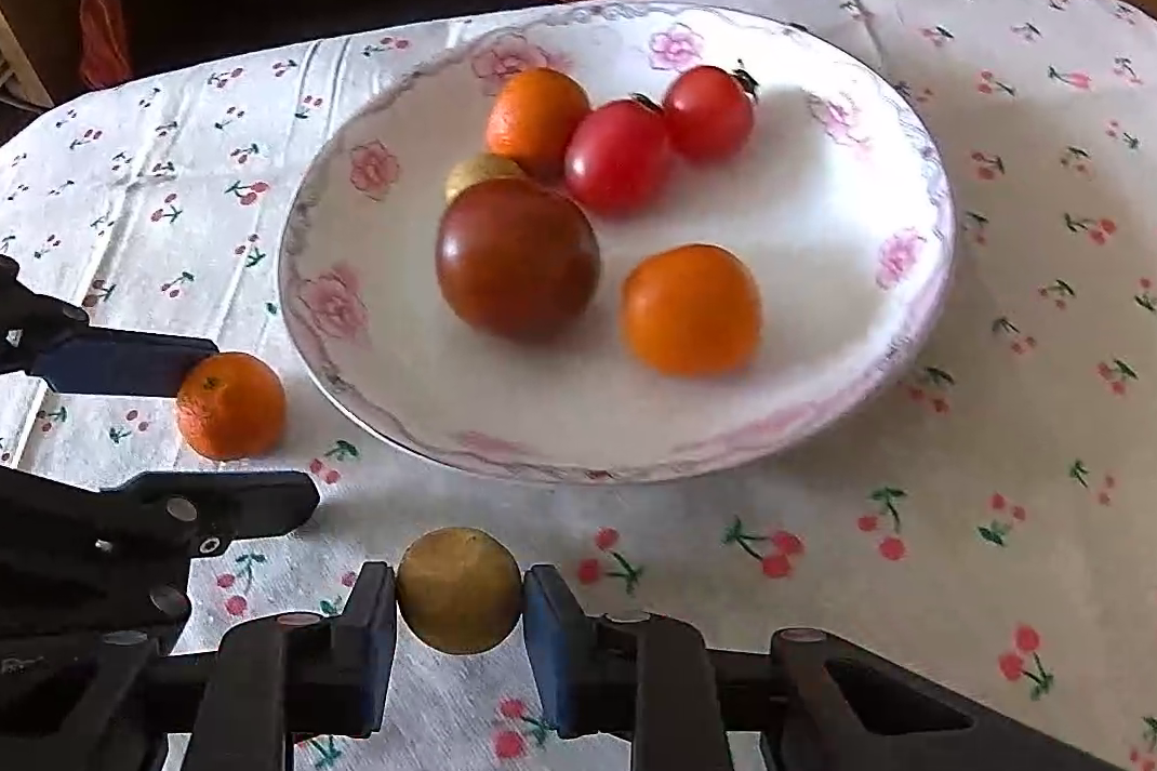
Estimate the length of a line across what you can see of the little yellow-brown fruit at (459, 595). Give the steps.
Actual size ≈ 2.4 cm
Endpoints: (456, 526), (463, 656)
Size in pixels = √((463 - 456)² + (656 - 526)²) = 130 px
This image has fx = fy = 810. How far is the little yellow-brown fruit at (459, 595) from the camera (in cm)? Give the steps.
Depth = focal length × actual size / size in pixels = 810 × 2.4 / 130 = 15.0 cm
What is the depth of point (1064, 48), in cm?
22.2
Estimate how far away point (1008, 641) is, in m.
0.139
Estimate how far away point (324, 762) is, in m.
0.166
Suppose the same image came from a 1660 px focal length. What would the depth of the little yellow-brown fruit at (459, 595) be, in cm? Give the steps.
Depth = focal length × actual size / size in pixels = 1660 × 2.4 / 130 = 30.6 cm
